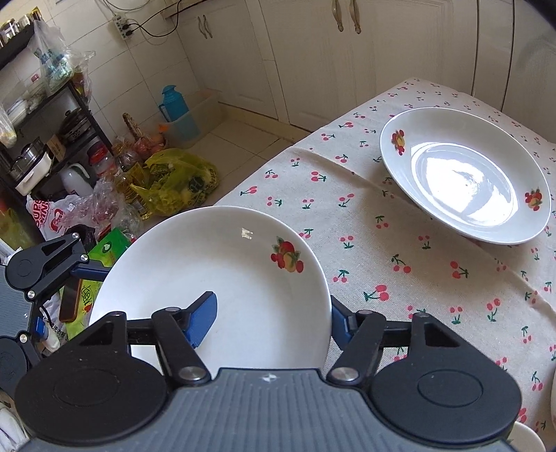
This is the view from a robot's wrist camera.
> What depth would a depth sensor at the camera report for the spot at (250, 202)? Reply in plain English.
From the viewpoint of this photo, the spot at (250, 202) is 23.9 cm away.
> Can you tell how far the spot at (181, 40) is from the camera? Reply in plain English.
Along the camera's viewing axis, the spot at (181, 40) is 120.7 cm out.
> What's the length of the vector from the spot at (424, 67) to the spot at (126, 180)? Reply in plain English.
Going straight from the spot at (424, 67) to the spot at (126, 180) covers 115.1 cm.
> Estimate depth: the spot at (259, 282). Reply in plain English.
The camera depth at the spot at (259, 282) is 16.6 cm.
